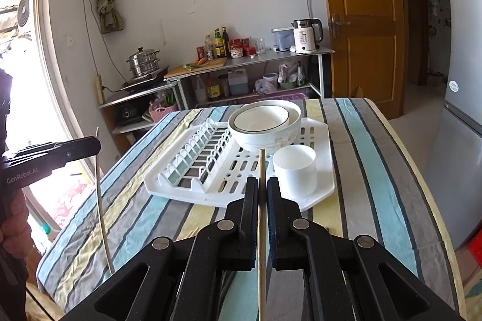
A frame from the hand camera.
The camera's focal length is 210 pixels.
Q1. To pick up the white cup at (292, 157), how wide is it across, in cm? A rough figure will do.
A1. about 6 cm

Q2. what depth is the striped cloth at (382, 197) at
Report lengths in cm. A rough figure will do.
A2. about 29 cm

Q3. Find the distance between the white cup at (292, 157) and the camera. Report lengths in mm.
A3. about 335 mm

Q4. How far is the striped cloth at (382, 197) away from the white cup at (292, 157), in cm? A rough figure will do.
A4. about 17 cm

